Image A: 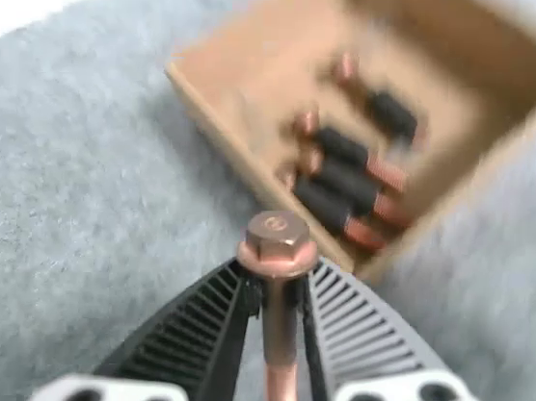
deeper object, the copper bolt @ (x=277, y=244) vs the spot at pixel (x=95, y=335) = spot at pixel (x=95, y=335)
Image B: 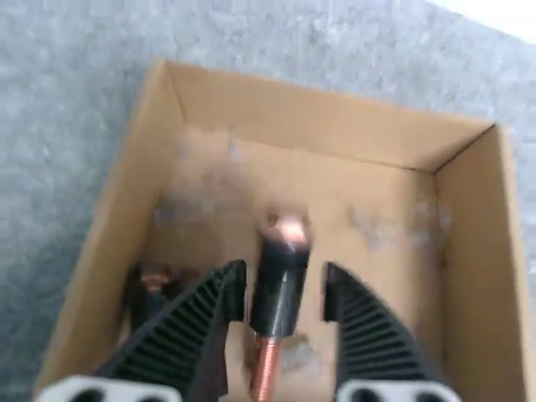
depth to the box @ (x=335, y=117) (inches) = 7.2
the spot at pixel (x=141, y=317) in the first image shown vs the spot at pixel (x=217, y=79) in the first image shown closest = spot at pixel (x=141, y=317) in the first image shown
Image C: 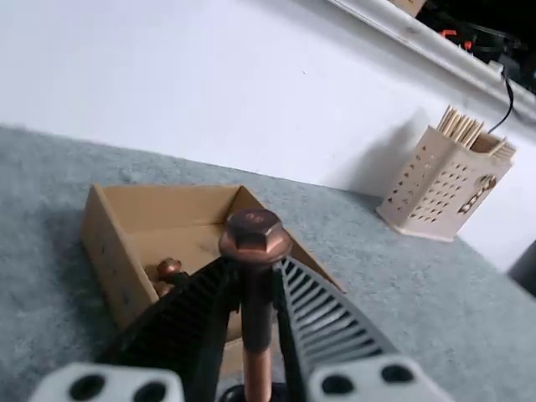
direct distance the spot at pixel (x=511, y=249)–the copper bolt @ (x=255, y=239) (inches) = 46.8
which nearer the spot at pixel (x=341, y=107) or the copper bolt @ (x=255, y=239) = copper bolt @ (x=255, y=239)
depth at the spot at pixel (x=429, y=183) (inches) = 22.4
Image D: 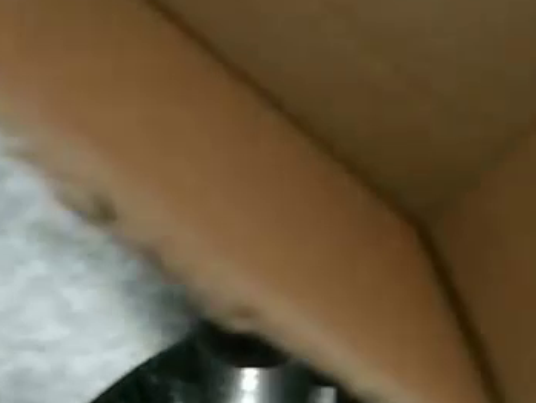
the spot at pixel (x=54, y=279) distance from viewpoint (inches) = 4.3
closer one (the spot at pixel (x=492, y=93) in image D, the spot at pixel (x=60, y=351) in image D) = spot at pixel (x=492, y=93) in image D
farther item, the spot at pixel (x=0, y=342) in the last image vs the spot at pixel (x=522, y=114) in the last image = spot at pixel (x=0, y=342) in the last image
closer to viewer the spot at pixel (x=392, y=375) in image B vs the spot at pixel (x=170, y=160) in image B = spot at pixel (x=392, y=375) in image B
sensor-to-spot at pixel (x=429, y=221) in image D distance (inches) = 3.9
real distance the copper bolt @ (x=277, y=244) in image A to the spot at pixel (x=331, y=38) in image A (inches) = 9.2
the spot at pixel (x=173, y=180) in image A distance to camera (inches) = 11.0
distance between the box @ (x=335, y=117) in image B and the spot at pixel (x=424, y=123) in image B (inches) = 1.6
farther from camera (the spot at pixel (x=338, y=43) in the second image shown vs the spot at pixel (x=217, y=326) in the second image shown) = spot at pixel (x=338, y=43) in the second image shown
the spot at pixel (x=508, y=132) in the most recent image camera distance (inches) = 3.7
